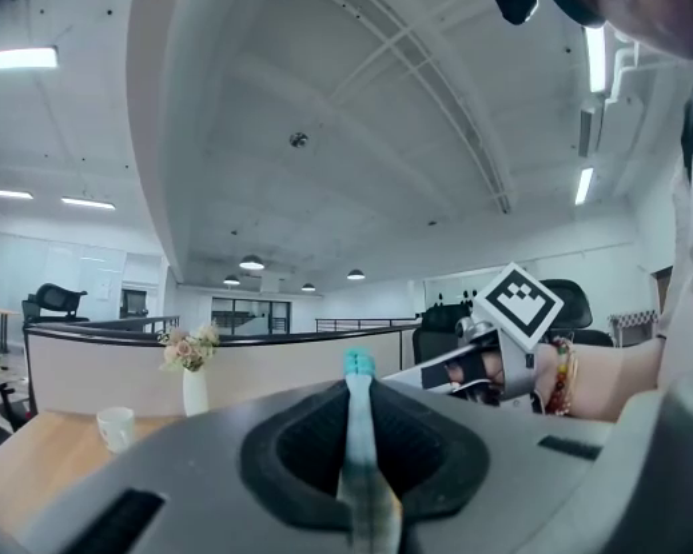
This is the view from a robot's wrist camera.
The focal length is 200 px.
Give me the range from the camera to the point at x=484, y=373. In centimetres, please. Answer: The point at x=484, y=373 has a depth from the camera of 13.5 centimetres.
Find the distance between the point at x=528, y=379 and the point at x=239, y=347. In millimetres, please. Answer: Taking depth into account, the point at x=528, y=379 and the point at x=239, y=347 are 782 millimetres apart.
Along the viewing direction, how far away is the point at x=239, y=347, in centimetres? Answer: The point at x=239, y=347 lies at roughly 66.1 centimetres from the camera.
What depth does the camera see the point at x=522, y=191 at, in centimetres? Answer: Looking through the camera, the point at x=522, y=191 is about 313.8 centimetres away.
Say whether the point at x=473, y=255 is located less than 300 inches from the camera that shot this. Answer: yes
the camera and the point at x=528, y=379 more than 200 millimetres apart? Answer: no
